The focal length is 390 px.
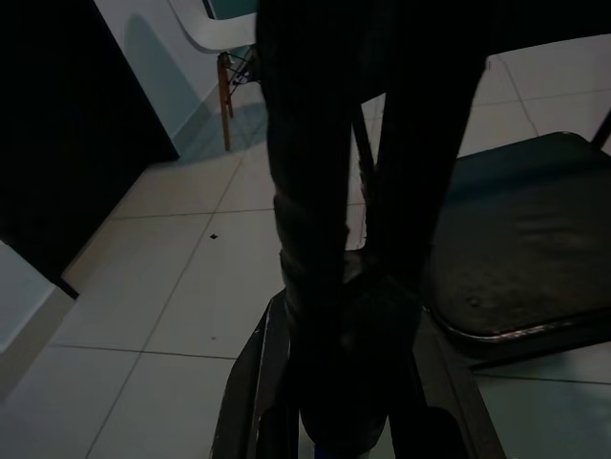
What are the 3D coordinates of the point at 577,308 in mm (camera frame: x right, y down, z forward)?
(316, 98, 452)

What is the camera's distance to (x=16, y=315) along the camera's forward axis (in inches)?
41.16

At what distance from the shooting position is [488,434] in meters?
0.063

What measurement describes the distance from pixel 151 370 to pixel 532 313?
0.872m

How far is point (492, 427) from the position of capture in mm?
64

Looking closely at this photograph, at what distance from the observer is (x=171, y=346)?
1002 mm

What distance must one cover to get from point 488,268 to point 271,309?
0.495 meters

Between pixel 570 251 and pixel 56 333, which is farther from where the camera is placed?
pixel 56 333

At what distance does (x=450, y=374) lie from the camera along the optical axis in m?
0.072

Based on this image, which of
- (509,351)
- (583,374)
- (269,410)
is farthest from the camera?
(583,374)

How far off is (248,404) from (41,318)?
50.85 inches

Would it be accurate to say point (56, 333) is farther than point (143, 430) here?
Yes

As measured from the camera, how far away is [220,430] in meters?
0.065

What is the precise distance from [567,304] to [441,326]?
147mm

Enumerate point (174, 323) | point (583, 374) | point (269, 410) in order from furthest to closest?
point (174, 323)
point (583, 374)
point (269, 410)

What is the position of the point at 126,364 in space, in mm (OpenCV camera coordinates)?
(-465, 362, 996)

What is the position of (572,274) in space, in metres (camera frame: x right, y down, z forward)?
(0.332, 0.063, 0.483)

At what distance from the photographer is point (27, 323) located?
1.061 meters

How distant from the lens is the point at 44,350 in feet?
3.584

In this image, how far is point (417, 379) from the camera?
71mm

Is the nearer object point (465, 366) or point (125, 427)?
point (465, 366)

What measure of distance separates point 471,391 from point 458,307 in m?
0.449

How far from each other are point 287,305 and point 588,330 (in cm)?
50.2
